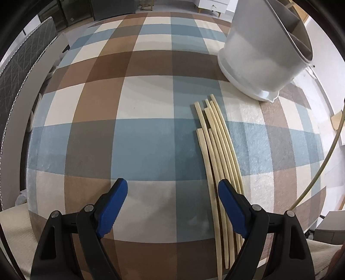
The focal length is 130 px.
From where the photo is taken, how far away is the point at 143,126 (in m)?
0.132

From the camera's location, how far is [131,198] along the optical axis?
0.114 metres

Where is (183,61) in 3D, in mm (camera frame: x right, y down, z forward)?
(17, -124, 163)

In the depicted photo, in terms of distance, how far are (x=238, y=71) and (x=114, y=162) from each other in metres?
0.175

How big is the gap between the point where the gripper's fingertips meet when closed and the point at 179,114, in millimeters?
70

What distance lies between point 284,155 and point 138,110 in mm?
201

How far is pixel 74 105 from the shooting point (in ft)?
0.437

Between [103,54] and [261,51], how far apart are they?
0.225 m

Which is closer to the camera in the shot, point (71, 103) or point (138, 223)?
point (138, 223)

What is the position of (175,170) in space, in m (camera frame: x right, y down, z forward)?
(0.003, 0.022, 0.124)

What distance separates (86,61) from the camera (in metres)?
0.156

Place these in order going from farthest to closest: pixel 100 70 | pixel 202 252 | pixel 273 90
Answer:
pixel 100 70 → pixel 273 90 → pixel 202 252

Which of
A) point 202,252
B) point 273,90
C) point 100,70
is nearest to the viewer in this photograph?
point 202,252

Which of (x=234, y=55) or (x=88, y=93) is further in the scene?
(x=88, y=93)

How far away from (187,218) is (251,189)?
0.253 ft

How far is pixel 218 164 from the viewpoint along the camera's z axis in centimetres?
12.5

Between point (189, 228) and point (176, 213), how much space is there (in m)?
0.021

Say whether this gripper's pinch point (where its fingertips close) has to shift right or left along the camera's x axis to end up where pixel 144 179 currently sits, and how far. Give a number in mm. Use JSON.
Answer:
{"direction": "left", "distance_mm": 25}

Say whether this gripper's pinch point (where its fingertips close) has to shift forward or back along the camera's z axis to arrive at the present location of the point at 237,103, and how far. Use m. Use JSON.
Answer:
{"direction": "forward", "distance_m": 0.020}

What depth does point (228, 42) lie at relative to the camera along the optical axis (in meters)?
0.119

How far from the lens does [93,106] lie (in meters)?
0.134

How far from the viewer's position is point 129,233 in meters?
0.104

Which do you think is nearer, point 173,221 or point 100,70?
point 173,221

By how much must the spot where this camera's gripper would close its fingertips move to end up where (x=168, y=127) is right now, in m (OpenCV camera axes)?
(-0.004, -0.054, 0.003)

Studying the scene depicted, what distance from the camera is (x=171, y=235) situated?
0.350 ft

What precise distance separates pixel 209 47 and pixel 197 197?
0.235 metres

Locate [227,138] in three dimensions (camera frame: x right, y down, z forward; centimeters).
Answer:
(5.9, -0.8, 13.3)
